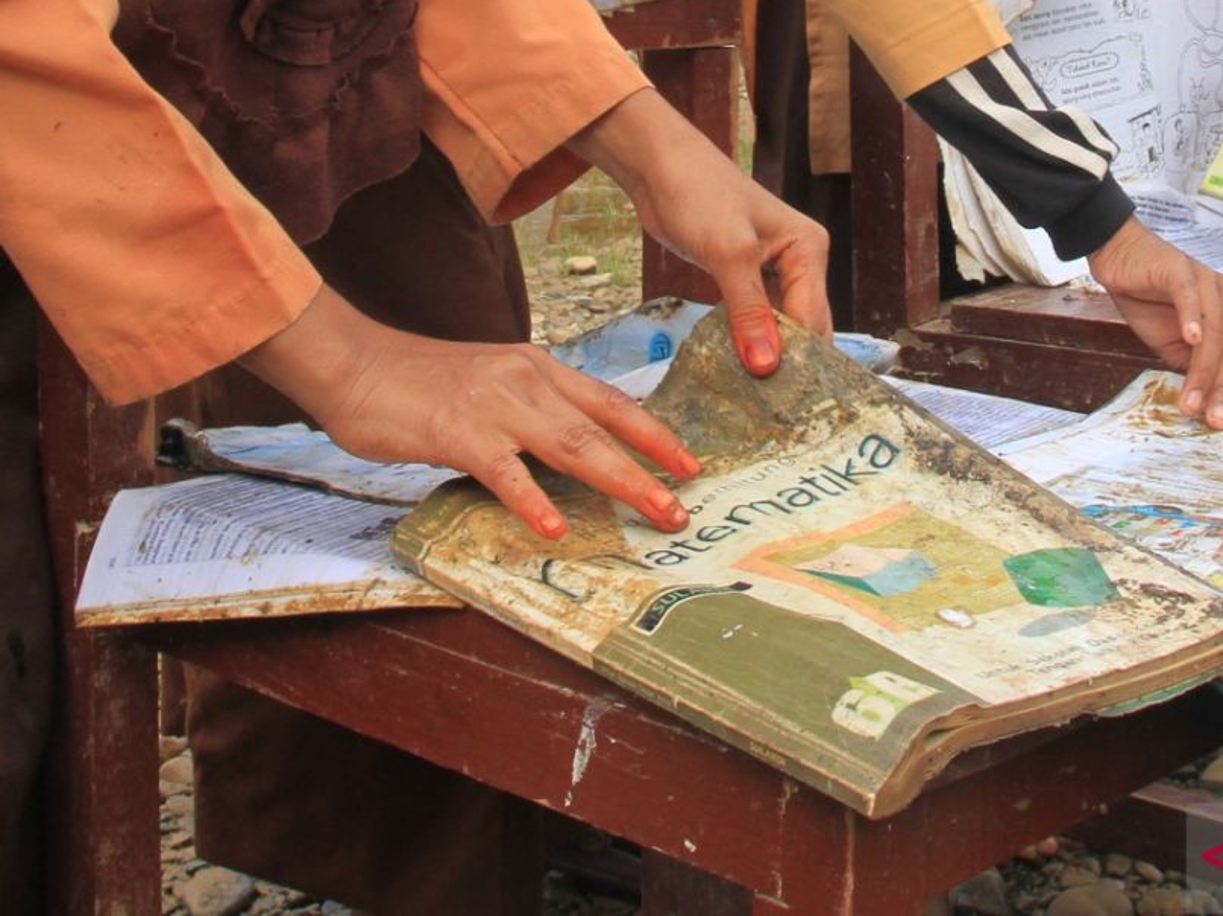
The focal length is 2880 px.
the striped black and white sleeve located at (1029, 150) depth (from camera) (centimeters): 105.4
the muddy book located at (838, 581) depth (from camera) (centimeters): 84.1
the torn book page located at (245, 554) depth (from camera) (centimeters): 88.4
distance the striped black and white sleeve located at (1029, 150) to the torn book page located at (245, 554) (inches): 13.0
